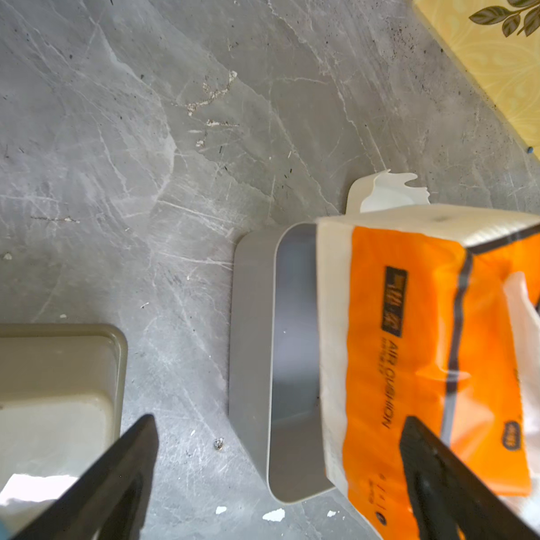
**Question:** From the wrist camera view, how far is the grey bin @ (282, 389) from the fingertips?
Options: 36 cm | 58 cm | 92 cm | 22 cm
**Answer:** 22 cm

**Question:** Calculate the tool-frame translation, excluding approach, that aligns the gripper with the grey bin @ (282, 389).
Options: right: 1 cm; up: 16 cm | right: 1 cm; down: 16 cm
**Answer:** right: 1 cm; down: 16 cm

